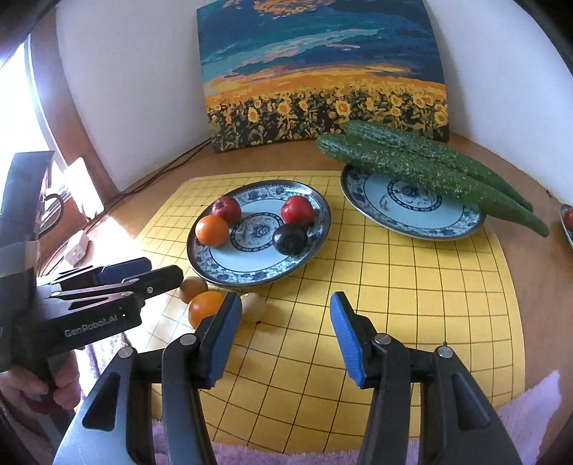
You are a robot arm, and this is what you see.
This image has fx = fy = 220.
<question>Are the camera and the blue-patterned plate at <229, 275> separated by more than 42 cm?</question>
<answer>No.</answer>
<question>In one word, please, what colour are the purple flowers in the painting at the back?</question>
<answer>Yellow</answer>
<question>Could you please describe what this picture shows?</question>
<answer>A black gripper reaches over a table with a yellow grid-patterned surface, where round fruits and long green vegetables sit on and around patterned plates in front of a colourful painting.</answer>
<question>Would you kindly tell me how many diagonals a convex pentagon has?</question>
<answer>A convex pentagon has five diagonals.</answer>
<question>For this photo, is the spot at <366, 325> or the spot at <453, 207> closer to the camera?</question>
<answer>spot at <366, 325></answer>
<question>In this photo, does the spot at <198, 260> lie less than 30 cm from the point the shot was taken from?</question>
<answer>Yes.</answer>
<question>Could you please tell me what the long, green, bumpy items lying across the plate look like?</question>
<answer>Long cucumbers</answer>
<question>30 cm — is the dark plum at <290, 239> closer than that to the camera?</question>
<answer>Yes.</answer>
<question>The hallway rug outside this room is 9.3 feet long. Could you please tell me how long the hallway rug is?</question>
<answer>9.3 feet</answer>
